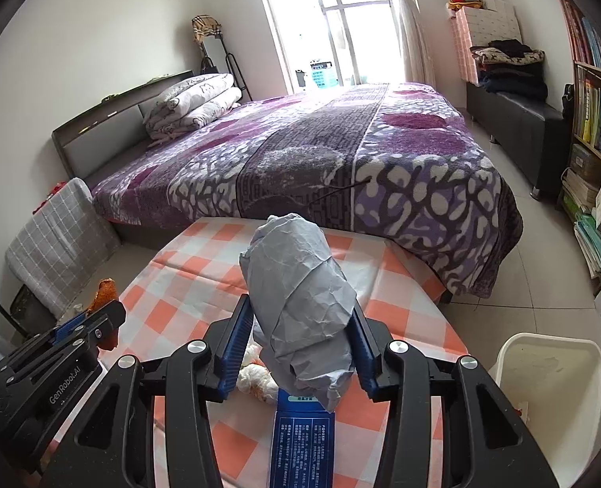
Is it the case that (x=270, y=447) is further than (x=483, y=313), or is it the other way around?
(x=483, y=313)

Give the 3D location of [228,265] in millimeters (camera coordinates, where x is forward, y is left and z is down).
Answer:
(406, 124, 37)

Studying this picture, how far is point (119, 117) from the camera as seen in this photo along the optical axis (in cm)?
127.8

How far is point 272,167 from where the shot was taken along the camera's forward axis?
0.491m

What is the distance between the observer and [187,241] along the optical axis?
0.511 m

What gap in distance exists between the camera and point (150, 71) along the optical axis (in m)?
1.451

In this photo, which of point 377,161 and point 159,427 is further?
point 377,161

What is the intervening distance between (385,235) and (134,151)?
6.285 ft

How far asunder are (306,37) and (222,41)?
0.937 metres

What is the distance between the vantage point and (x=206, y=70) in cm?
181.4

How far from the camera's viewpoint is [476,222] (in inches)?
12.46

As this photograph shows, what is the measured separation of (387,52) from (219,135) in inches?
75.03

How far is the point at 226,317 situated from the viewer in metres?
0.331

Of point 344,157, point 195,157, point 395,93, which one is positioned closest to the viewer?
point 344,157

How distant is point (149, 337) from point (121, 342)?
0.075 meters

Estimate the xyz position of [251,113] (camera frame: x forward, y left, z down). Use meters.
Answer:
(1.301, 0.296, -0.785)

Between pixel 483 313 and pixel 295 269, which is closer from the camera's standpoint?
pixel 295 269

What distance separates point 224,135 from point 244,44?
6.528ft

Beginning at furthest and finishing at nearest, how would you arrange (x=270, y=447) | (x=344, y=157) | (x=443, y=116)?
1. (x=443, y=116)
2. (x=344, y=157)
3. (x=270, y=447)

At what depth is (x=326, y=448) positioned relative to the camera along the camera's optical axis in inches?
5.99

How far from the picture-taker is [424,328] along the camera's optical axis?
26.9 cm

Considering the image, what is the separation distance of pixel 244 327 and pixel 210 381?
36 millimetres

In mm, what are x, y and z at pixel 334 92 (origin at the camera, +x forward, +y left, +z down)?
(1266, -209, -920)
